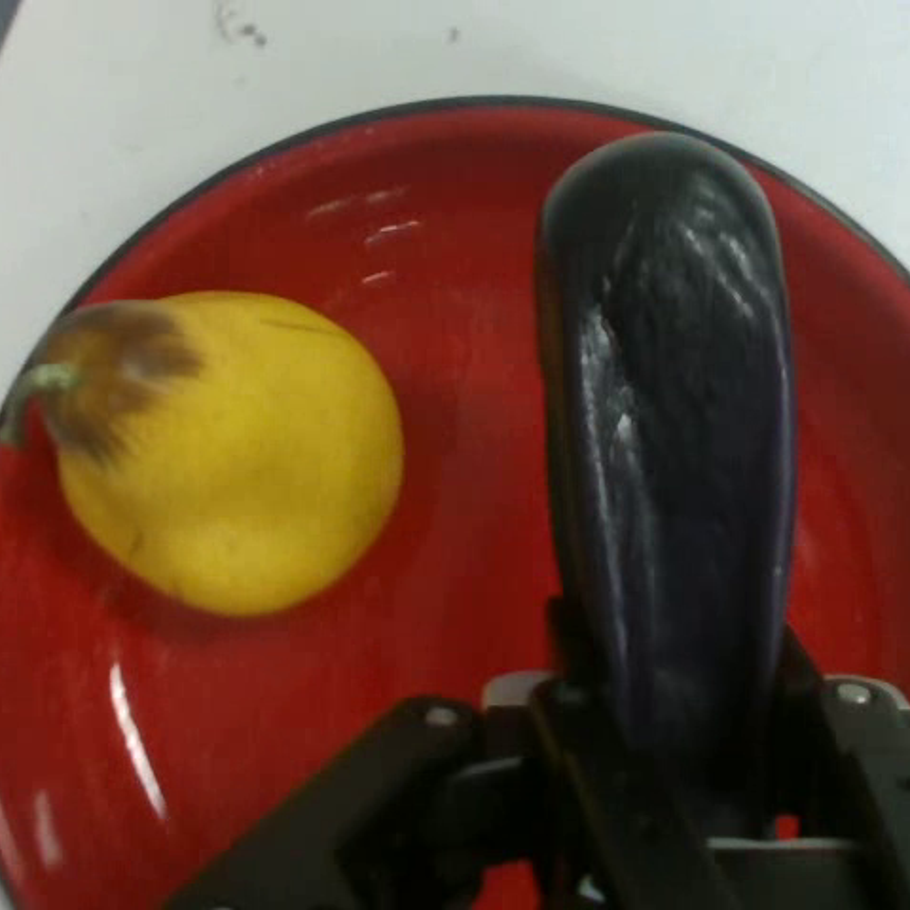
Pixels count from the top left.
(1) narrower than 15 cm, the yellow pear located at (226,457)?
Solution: yes
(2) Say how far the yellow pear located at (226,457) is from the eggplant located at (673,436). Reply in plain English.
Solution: The distance is about 11.0 cm.
